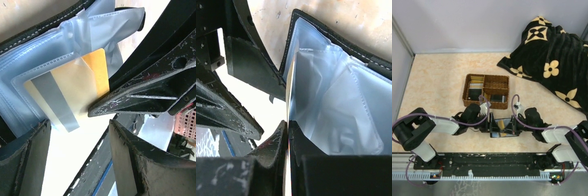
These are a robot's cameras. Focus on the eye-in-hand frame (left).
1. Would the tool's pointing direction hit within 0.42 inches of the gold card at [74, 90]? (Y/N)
N
